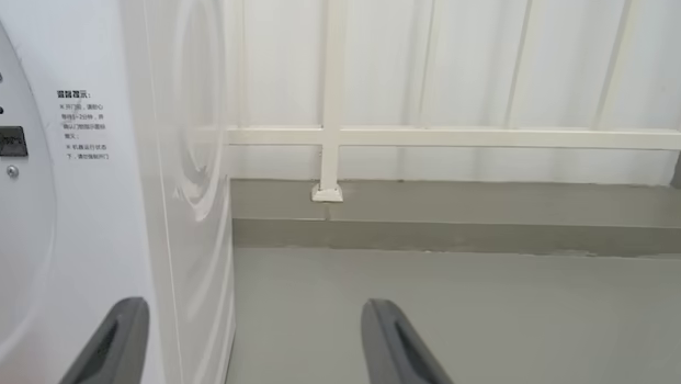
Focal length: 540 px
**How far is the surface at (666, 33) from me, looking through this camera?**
1.542 m

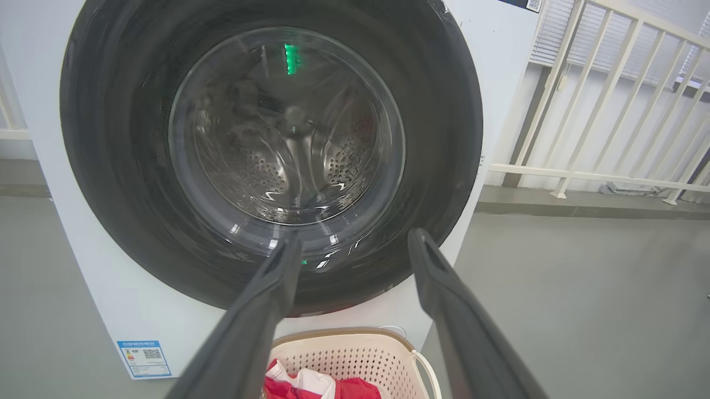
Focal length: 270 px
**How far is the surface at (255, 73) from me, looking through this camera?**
0.334 m

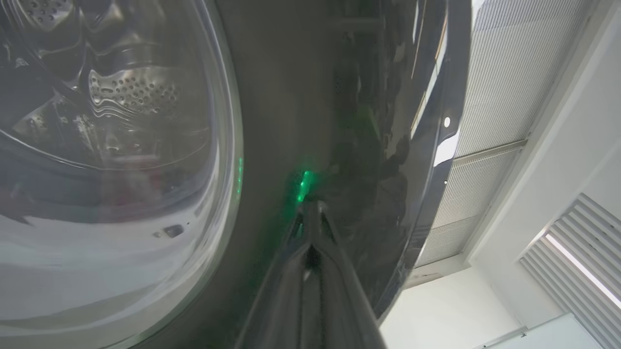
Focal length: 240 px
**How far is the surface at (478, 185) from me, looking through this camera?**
2.343 m

